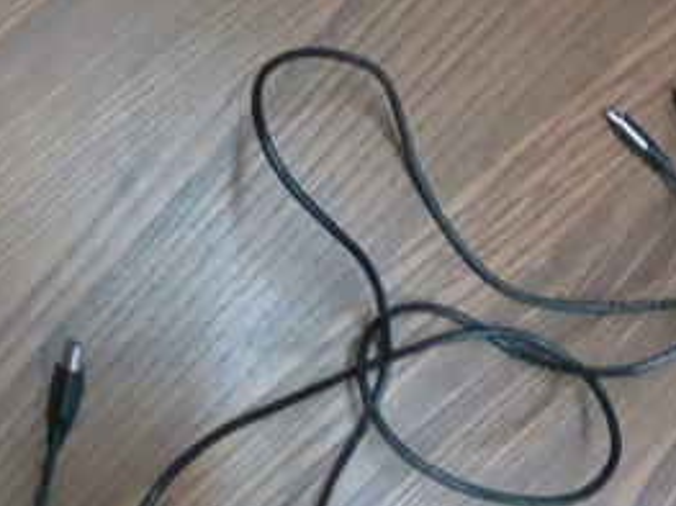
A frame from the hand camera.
In the real scene, the spot at pixel [3, 265] and the spot at pixel [620, 62] are separated by 13 inches, point to point.
Measured from the camera, the spot at pixel [19, 29] is 16 inches away.
The spot at pixel [86, 324] and the spot at pixel [476, 337] sit about 8 inches from each other.
The segment joining the spot at pixel [566, 268] and the spot at pixel [106, 26] has a length of 11 inches.
The estimated depth of the spot at pixel [3, 265] from the camera is 15 inches.
